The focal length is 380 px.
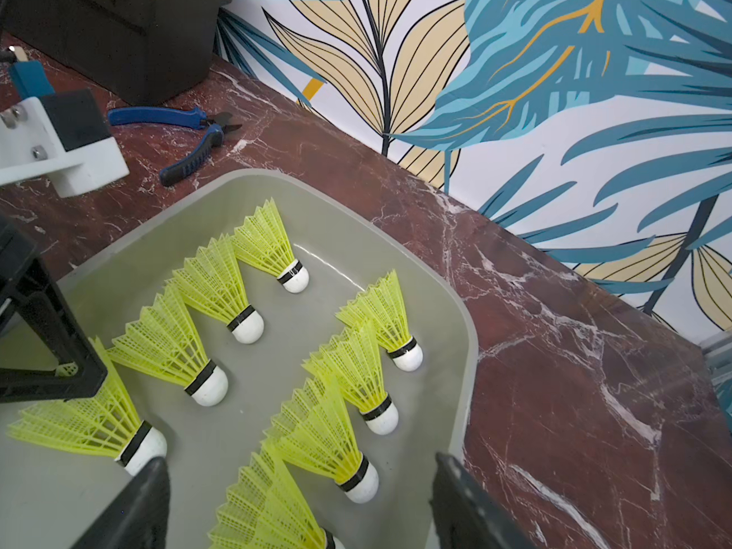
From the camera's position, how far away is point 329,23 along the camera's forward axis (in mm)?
528

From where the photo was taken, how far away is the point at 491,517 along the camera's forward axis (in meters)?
0.079

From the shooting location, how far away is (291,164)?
0.473 meters

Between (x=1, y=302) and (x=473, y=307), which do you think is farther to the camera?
(x=473, y=307)

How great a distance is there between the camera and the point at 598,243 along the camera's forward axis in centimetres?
60.0

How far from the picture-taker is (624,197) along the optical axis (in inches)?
21.95

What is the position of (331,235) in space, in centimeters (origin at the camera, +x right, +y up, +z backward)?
(-3.7, 3.6, -37.2)

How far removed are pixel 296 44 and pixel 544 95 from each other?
34.9 cm

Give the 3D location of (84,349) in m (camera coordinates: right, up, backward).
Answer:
(-0.145, -0.036, -0.173)

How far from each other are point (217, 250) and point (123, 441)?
0.436 ft

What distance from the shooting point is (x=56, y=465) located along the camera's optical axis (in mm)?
199

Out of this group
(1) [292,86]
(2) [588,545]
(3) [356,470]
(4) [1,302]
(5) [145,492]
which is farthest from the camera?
(1) [292,86]

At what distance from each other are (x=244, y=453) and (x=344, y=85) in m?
0.502

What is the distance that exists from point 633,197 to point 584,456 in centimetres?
33.0

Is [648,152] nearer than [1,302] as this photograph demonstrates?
No

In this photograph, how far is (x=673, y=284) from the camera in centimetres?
60.2

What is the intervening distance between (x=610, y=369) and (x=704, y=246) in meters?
0.217

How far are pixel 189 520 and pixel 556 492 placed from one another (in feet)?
0.968

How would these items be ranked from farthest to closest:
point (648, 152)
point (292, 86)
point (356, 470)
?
point (292, 86)
point (648, 152)
point (356, 470)

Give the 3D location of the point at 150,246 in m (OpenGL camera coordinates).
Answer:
(-0.163, 0.020, -0.259)

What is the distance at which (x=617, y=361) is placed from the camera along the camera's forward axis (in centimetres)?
50.4

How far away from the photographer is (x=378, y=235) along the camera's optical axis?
359 millimetres

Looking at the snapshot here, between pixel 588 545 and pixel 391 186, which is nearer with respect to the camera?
pixel 588 545
